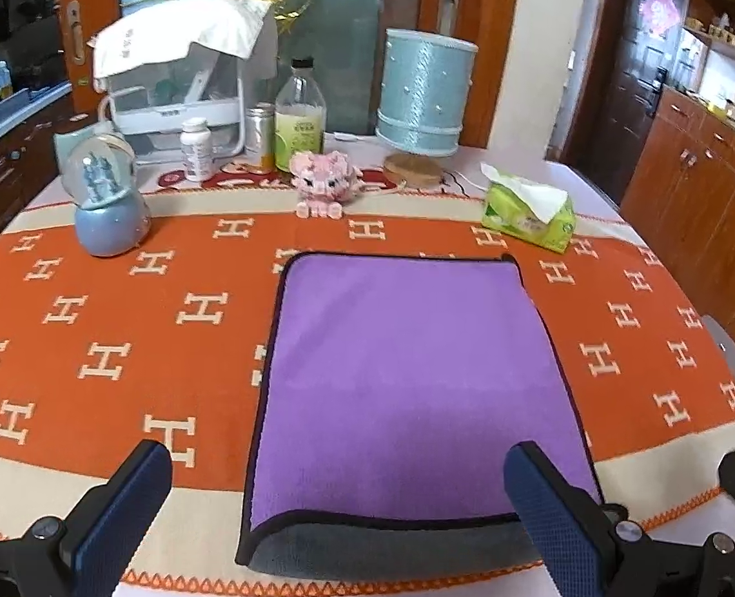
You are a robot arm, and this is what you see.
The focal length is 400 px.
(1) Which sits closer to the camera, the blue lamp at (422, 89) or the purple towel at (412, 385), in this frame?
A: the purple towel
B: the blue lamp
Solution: A
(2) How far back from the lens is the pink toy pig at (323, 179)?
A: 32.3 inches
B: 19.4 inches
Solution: B
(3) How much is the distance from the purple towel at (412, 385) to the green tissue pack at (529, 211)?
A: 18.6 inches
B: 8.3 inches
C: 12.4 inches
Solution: C
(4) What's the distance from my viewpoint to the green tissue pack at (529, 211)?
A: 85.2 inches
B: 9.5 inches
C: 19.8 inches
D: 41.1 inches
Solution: C
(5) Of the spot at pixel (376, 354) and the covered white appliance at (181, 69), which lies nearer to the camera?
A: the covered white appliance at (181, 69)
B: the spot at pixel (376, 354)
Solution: B
